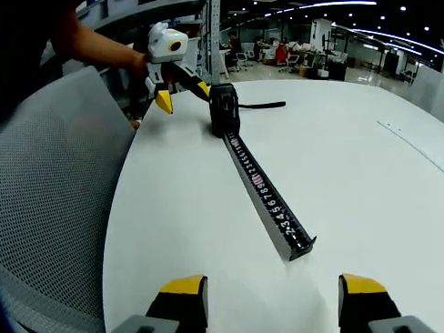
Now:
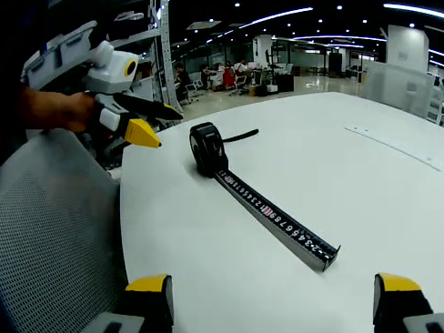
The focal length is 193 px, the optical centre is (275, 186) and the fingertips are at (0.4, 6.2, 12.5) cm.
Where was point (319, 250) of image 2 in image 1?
[293, 235]
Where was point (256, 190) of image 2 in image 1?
[254, 157]
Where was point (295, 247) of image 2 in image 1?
[270, 224]
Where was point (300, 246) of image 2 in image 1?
[275, 225]
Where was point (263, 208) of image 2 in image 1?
[254, 176]
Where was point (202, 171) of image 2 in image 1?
[213, 129]
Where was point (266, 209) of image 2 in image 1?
[256, 178]
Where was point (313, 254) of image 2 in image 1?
[284, 238]
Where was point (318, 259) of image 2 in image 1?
[288, 246]
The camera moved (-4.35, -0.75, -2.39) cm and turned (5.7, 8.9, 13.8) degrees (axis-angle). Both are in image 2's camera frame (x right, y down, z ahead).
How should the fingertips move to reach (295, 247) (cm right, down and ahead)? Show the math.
Match in image 1: (270, 224)
Lens distortion: small
With the camera's turn undone = (270, 224) rotated by (-5.7, -8.9, -13.8) degrees = (251, 249)
Parallax in x = 251 - 295 = -44 px
Pixels from centre = 251 - 275 = -24 px
Depth = (focal length × move right - pixels from centre × move ahead) / parallax = (193 × (-4.35) - (-24) × (-2.39)) / (-44) = (-839.55 - 57.36) / (-44) = -896.91 / (-44) = 20.4 cm
Right of the camera ≈ 2.2 cm
Down from the camera ≈ 6.7 cm
From the fingertips = (right, down, depth) - fingertips = (2.2, 6.7, 20.4) - (0.4, 6.2, 12.5) = (1.8, 0.5, 7.9) cm
Would the fingertips close on that exact spot? no
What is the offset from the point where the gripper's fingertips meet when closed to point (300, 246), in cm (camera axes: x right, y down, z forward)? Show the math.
Match in image 1: (275, 225)
Lens distortion: small
With the camera's turn undone = (275, 225) rotated by (-5.7, -8.9, -13.8) degrees = (257, 248)
Parallax in x = 257 - 300 = -43 px
Pixels from centre = 257 - 275 = -18 px
Depth = (focal length × move right - pixels from centre × move ahead) / parallax = (193 × (-4.35) - (-18) × (-2.39)) / (-43) = (-839.55 - 43.02) / (-43) = -882.57 / (-43) = 20.5 cm
Right of the camera ≈ 2.8 cm
Down from the camera ≈ 6.6 cm
From the fingertips = (right, down, depth) - fingertips = (2.8, 6.6, 20.5) - (0.4, 6.2, 12.5) = (2.4, 0.4, 8.0) cm
Would the fingertips close on that exact spot? no
